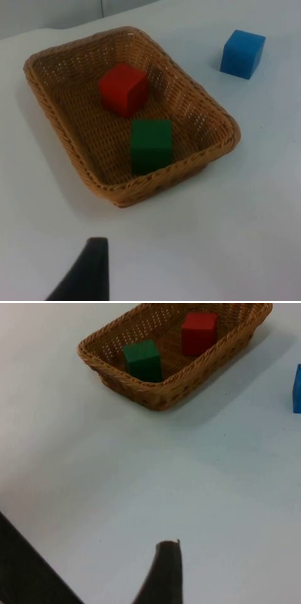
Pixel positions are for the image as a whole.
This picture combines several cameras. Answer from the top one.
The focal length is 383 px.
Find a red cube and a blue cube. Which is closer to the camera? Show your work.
Red cube: at (123, 89), depth ≈ 51.6 cm
Blue cube: at (242, 54), depth ≈ 58.1 cm
Compare the depths: 51.6 < 58.1
Closer to the camera: red cube
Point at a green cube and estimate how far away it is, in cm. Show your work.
Position in the image: (152, 145)
Opposite edges: (130, 148), (172, 148)
Span in the image = 172 − 130 = 42 px
Actual span ≈ 4.7 cm
Distance from the camera = focal length × actual span ÷ span in the image = 383 × 4.7 ÷ 42 = 42.9 cm
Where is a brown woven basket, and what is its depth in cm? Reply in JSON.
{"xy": [166, 181], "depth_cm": 44.2}
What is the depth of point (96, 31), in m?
0.722
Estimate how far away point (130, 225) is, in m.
0.450
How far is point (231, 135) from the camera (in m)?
0.443
